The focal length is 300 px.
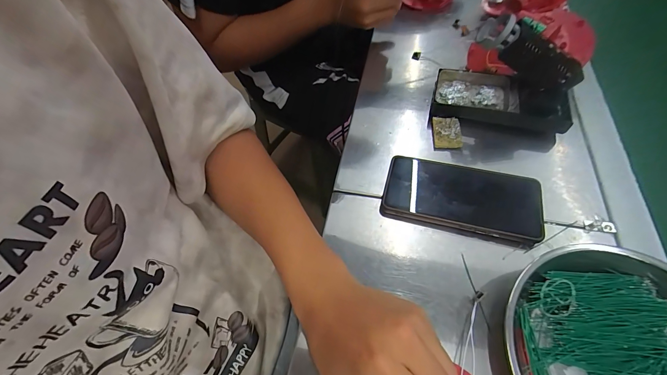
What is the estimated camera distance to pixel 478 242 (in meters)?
0.316

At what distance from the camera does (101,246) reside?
180 millimetres

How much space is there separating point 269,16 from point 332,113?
24.8 centimetres

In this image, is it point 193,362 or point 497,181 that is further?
point 497,181

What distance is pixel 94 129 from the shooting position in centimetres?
17.9

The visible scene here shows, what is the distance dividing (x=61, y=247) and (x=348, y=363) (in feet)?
0.596

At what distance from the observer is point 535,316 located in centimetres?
26.5

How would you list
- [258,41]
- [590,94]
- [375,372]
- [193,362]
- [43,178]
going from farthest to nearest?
1. [258,41]
2. [590,94]
3. [193,362]
4. [375,372]
5. [43,178]

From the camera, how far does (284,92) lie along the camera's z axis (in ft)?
2.319

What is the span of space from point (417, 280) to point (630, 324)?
173 mm

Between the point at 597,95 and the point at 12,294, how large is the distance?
60.3 cm

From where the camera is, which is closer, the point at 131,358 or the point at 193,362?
the point at 131,358

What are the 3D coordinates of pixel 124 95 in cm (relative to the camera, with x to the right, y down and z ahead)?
(-13.4, -5.9, 19.0)

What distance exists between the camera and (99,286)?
182 millimetres

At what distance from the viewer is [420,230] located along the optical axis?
0.326 meters

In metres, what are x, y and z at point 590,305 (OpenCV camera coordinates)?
(0.223, 0.102, 0.257)

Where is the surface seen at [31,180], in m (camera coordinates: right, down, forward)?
(-0.149, -0.003, 0.146)

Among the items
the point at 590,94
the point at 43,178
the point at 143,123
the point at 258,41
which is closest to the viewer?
the point at 43,178

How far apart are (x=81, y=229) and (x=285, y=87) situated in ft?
1.941

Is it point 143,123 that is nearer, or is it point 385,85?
point 143,123

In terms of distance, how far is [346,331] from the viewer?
20.8 cm

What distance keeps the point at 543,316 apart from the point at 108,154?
1.205 ft

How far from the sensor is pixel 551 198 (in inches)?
13.42
